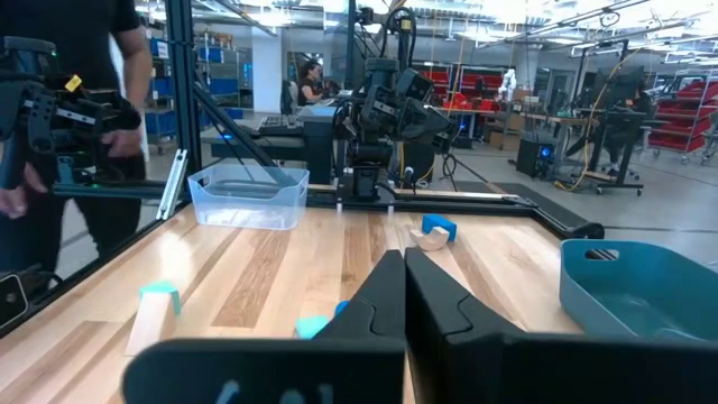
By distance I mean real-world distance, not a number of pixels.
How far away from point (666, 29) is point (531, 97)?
156.6 cm

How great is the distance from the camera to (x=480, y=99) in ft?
14.71

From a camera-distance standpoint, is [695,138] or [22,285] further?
[695,138]

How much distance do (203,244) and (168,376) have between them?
0.57 metres

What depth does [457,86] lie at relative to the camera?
4.44 m

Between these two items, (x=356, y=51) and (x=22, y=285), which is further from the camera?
(x=356, y=51)

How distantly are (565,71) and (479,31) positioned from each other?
3.765ft

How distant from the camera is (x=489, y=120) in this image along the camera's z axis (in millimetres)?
4649

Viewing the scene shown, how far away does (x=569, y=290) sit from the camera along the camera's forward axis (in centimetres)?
43.0

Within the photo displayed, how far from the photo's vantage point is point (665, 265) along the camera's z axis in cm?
44.9

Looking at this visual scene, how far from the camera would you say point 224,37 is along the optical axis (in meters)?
4.05

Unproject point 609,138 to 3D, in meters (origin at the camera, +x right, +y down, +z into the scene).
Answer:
(2.892, -0.768, 4.260)

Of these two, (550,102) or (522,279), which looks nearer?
(522,279)

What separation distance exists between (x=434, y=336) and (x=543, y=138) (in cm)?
488.3

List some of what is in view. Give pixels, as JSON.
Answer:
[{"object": "person", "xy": [116, 202]}]

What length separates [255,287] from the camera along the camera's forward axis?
0.45 m

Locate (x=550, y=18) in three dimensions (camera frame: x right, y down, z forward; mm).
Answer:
(2152, -2156, 4189)

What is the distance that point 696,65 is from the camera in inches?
161.14
